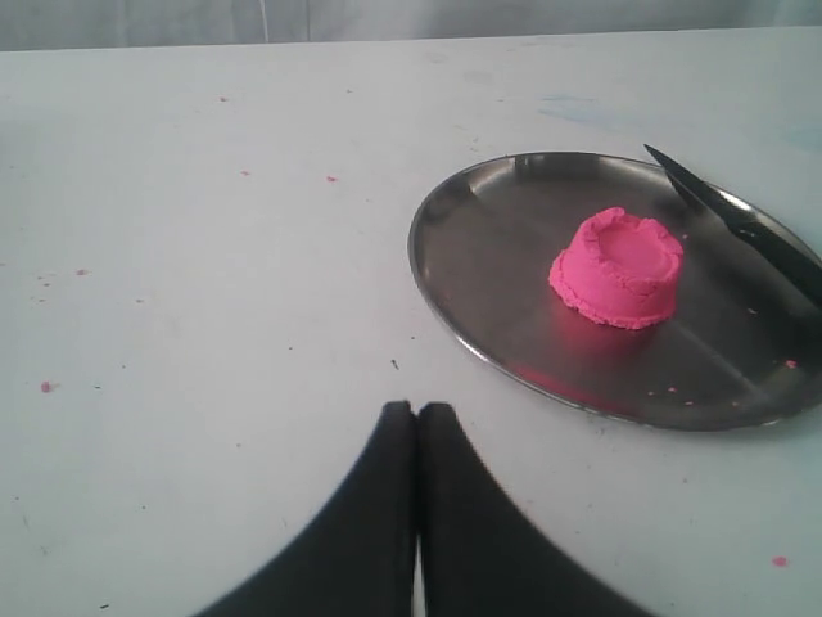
What is the camera-frame offset (left/right, up/down, forward/back) of the pink dough at (x=619, y=269) relative to the steel plate at (x=501, y=257)?
A: 5.7 centimeters left, 0.8 centimeters down, 5.1 centimeters back
B: 5.7 centimeters right, 0.8 centimeters down, 5.1 centimeters back
B: 5.7 centimeters right, 0.8 centimeters down, 5.1 centimeters back
For the black knife at (x=745, y=232) to end up at the pink dough at (x=619, y=269), does it shift right or left?
A: right
B: left
B: left
Is the pink dough at (x=619, y=269) wider than what fits between fingers that open to 4 centimeters?
A: No
B: Yes
B: Yes
